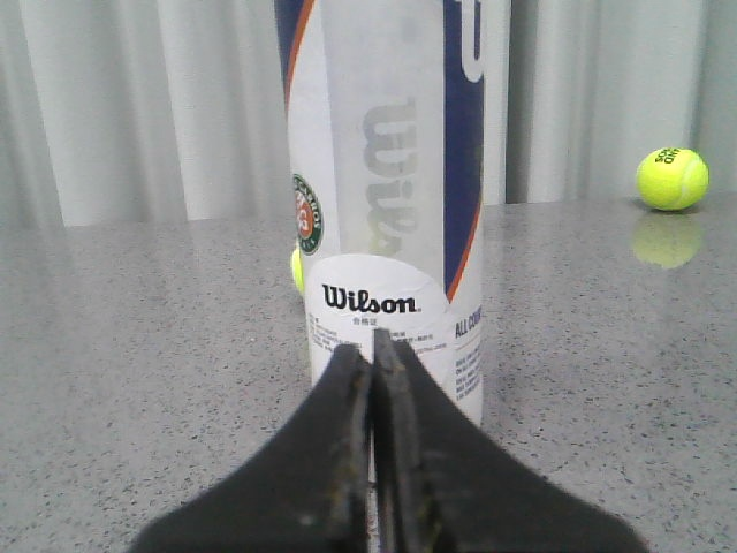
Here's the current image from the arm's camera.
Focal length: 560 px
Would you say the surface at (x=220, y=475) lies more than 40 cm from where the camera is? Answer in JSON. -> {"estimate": false}
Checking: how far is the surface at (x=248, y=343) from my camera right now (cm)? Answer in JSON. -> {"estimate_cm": 36.2}
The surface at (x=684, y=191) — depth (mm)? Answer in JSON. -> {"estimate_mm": 567}
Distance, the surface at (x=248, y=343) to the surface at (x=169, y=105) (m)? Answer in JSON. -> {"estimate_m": 0.370}
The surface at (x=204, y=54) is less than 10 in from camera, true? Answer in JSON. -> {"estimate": false}
